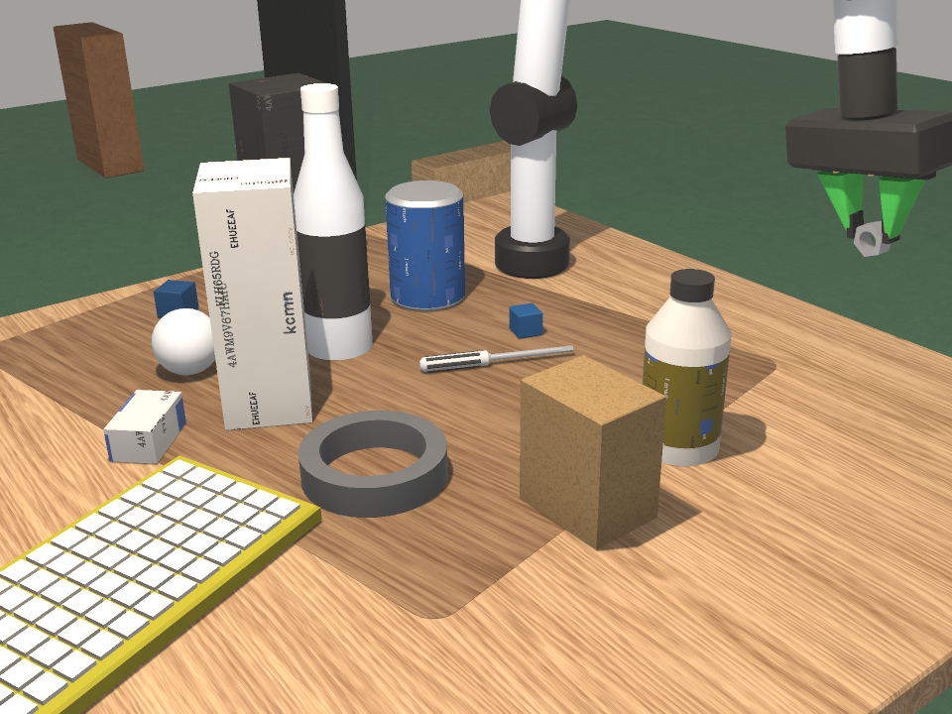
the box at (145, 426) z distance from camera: 77.6 cm
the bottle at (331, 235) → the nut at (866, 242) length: 44.7 cm
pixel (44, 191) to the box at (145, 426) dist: 327.5 cm
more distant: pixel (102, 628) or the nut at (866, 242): the nut at (866, 242)
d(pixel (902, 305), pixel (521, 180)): 199.6 cm
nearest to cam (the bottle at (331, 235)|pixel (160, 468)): pixel (160, 468)
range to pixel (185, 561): 65.2 cm
